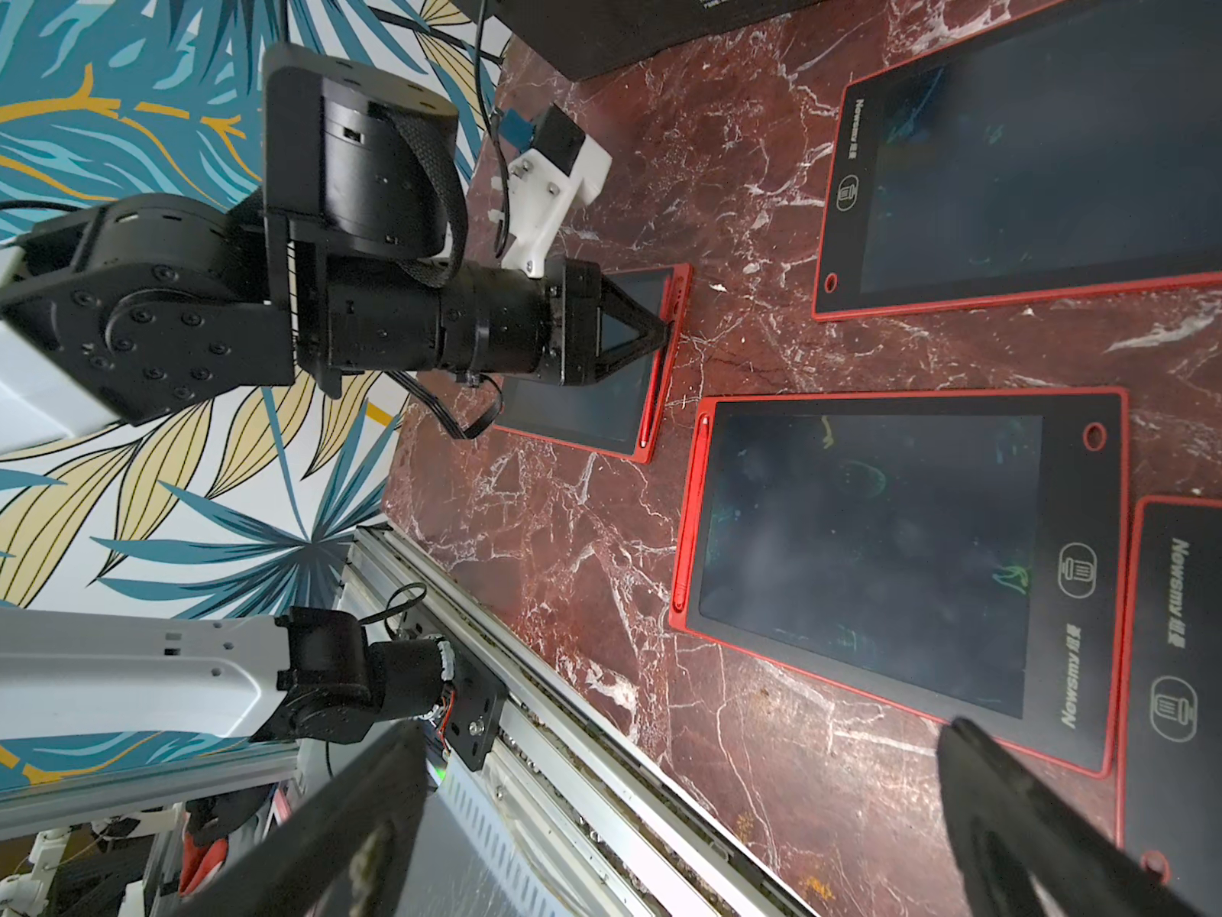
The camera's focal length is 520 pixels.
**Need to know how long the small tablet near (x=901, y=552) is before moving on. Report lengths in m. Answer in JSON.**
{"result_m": 0.221}

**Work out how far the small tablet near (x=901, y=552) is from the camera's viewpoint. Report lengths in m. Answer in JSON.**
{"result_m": 0.254}

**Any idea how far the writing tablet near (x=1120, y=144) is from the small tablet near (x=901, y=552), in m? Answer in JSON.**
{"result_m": 0.194}

